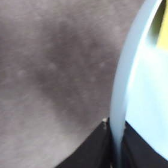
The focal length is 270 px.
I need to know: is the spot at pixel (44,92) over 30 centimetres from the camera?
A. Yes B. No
B
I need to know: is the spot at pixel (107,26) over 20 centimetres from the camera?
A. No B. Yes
B
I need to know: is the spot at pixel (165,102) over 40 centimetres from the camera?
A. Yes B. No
B
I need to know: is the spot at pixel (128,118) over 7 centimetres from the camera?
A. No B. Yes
B
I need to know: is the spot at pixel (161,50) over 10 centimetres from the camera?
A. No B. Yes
B
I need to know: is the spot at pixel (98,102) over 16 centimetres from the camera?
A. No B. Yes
B
